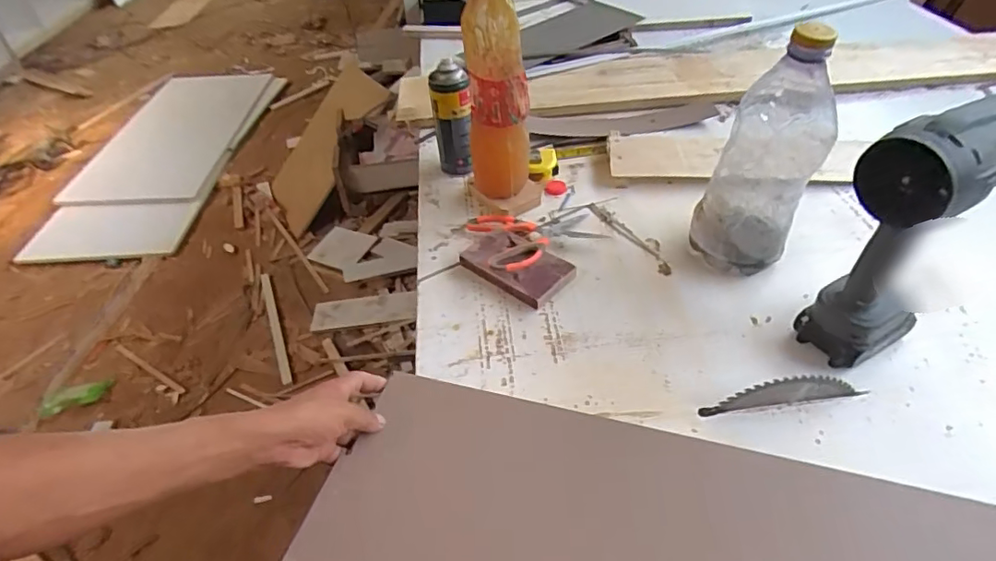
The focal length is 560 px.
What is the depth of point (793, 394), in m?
0.564
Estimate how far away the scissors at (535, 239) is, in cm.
79.1
